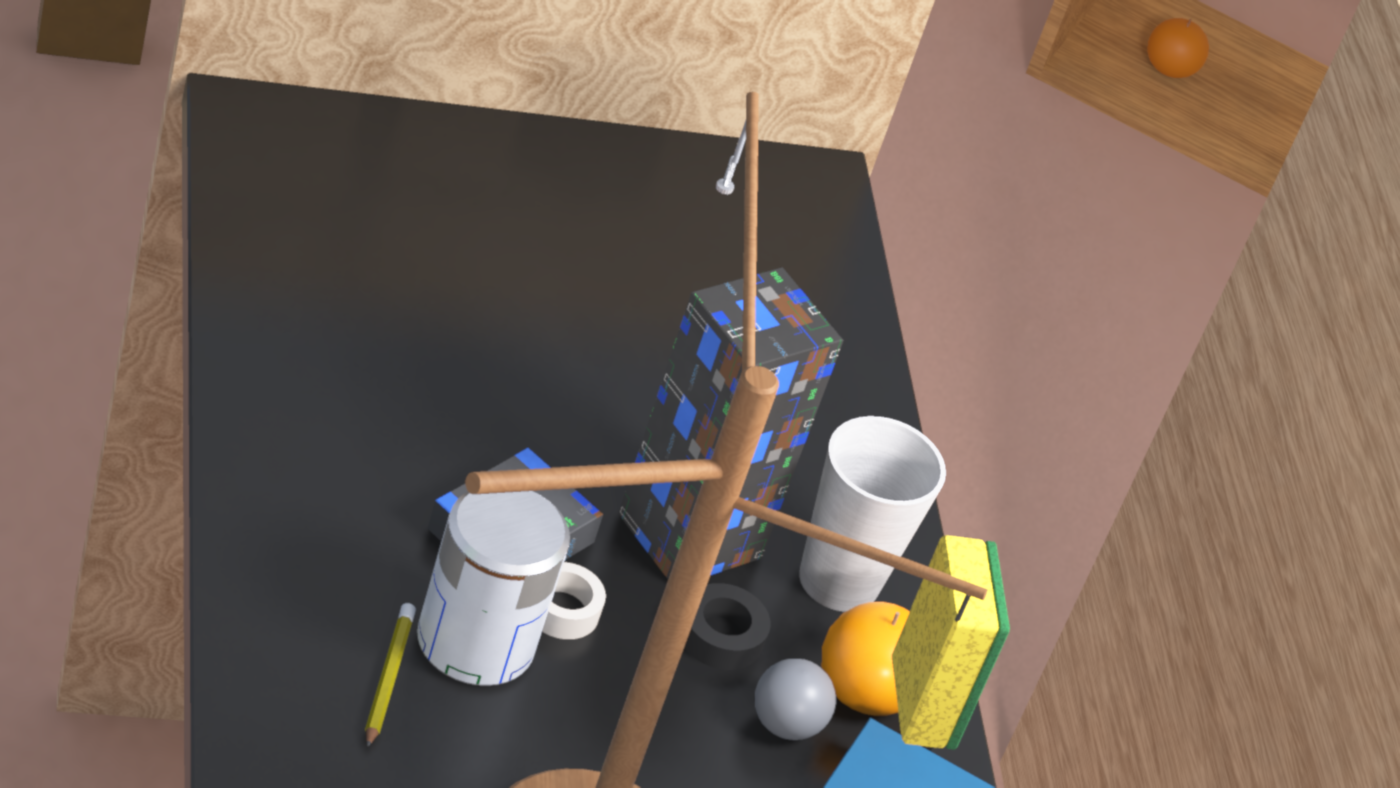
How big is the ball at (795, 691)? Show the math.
Physical size ≈ 4.9 cm
Edges: (795, 659), (795, 739)
Size in pixels = 739 - 659 = 80 px
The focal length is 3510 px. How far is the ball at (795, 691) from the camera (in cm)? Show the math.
Depth = focal length × physical size / size in pixels = 3510 × 4.9 / 80 = 215.0 cm
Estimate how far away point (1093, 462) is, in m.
3.52
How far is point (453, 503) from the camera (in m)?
2.22
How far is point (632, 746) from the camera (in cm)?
198.3
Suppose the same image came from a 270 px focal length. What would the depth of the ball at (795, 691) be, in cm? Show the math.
Depth = focal length × physical size / size in pixels = 270 × 4.9 / 80 = 16.5 cm
